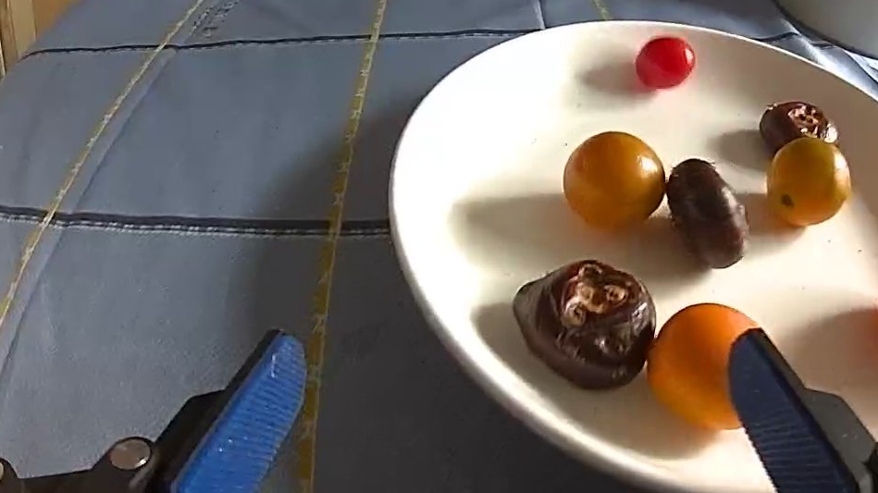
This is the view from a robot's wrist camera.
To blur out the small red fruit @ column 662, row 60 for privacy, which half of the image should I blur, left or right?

Right

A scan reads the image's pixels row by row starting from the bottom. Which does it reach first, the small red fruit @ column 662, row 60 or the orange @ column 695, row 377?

The orange

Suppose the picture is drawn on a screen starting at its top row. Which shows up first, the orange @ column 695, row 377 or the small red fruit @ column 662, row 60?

The small red fruit

